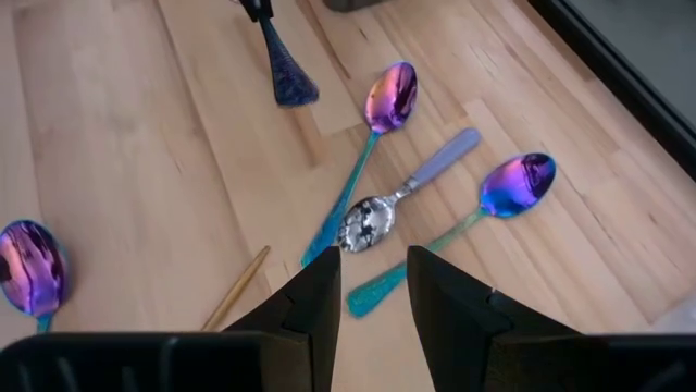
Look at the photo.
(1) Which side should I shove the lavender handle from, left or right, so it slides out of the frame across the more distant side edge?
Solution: right
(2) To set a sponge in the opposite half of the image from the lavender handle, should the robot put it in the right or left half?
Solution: left
